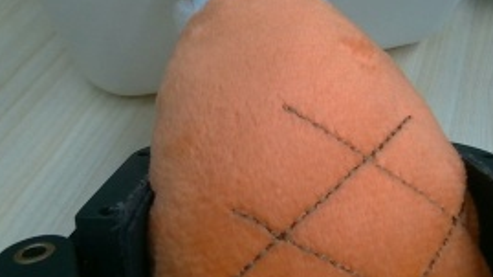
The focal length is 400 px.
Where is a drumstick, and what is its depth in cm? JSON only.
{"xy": [299, 151], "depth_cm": 6.8}
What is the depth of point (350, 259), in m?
0.064
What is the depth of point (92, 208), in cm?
6.8
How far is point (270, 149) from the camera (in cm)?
6.8
